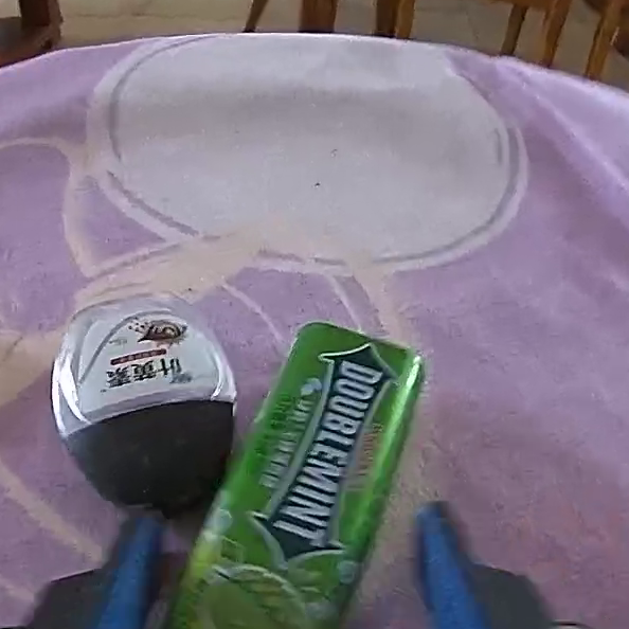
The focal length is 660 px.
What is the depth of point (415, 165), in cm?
20.8
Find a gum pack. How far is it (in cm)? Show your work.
Location: (301, 523)
Edges: (224, 481), (371, 546)
Apparent size = sqrt((371 - 224)**2 + (546 - 481)**2) = 161 px
Real size ~ 2.9 cm
Distance = focal length * real size / apparent size = 660 * 2.9 / 161 = 11.9 cm
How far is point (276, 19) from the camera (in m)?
2.031
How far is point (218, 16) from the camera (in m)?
2.093
